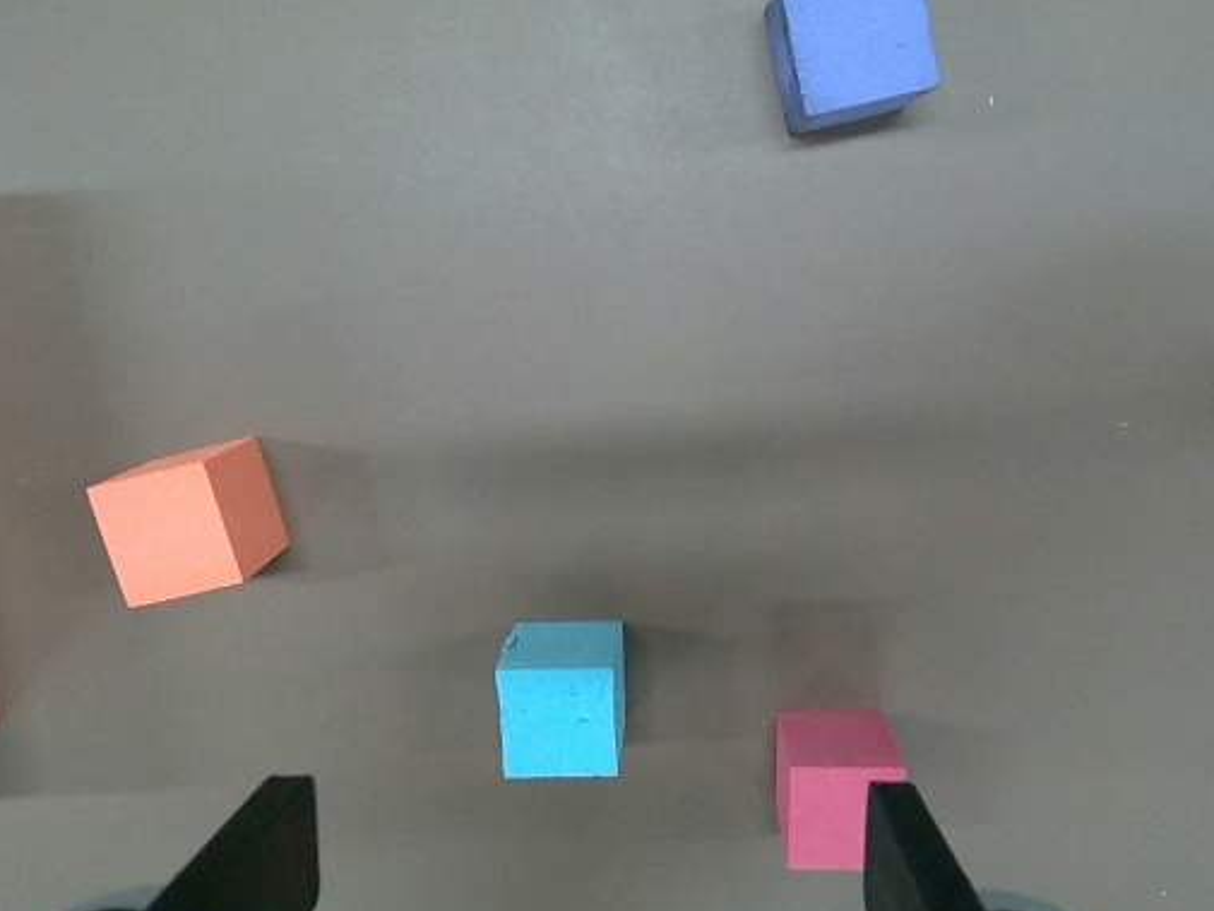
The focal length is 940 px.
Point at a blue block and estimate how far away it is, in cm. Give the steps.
Position in the image: (558, 669)
Edges: (560, 623), (560, 777)
Apparent size = 777 − 623 = 154 px
Real size ≈ 7.8 cm
Distance = focal length × real size / apparent size = 940 × 7.8 / 154 = 47.6 cm
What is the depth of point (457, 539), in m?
0.502
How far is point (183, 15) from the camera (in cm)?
44.6
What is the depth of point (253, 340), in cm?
48.0
